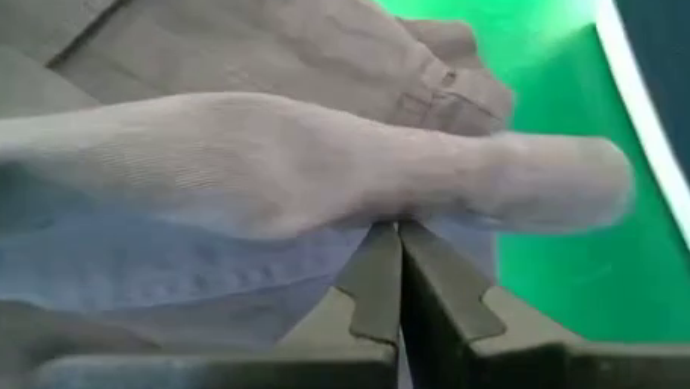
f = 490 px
What is the depth value of the spot at (610, 326)? Use meters. Answer in JSON.
Answer:
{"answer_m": 0.224}
how far away is the spot at (534, 283) from the spot at (521, 15)
Use meters. Answer in JSON.
Answer:
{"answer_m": 0.168}
Can you tell me which is farther away, the spot at (530, 218) or the spot at (553, 252)? Answer in JSON.
Answer:
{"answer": "spot at (553, 252)"}
How far off is the spot at (392, 191) from the spot at (610, 326)? Use meters. Answer in JSON.
Answer:
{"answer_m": 0.170}
Please report the distance between the lens and the spot at (534, 283). Use meters. Answer in JSON.
Answer:
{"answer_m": 0.223}
I want to know how far the spot at (521, 15) is from the camera. Use meters. Answer in JSON.
Answer:
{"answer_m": 0.296}
which one is more distant the spot at (392, 191) or the spot at (640, 233)
Answer in JSON.
Answer:
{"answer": "spot at (640, 233)"}
